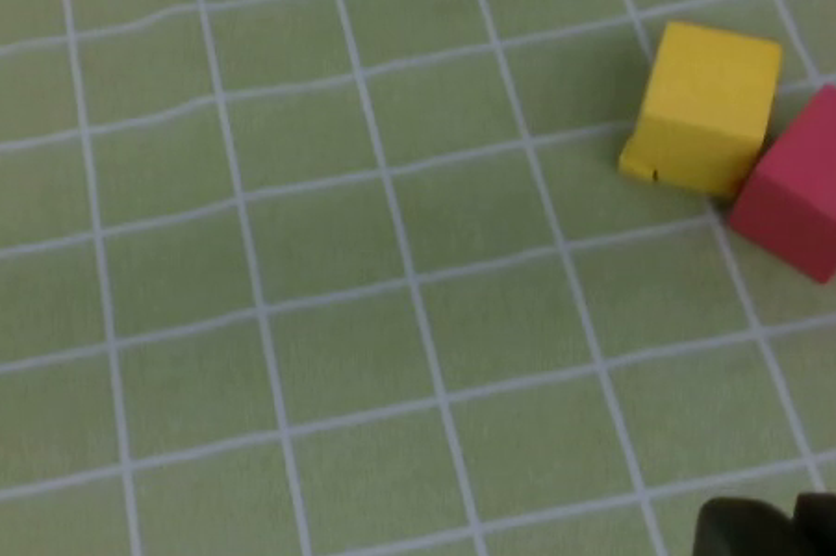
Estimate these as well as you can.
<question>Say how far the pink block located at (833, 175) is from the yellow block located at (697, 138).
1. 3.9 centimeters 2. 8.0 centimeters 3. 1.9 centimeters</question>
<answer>1</answer>
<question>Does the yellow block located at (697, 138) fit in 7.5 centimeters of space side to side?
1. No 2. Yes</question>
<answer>2</answer>
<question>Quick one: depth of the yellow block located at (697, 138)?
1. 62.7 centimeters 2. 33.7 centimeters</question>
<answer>2</answer>
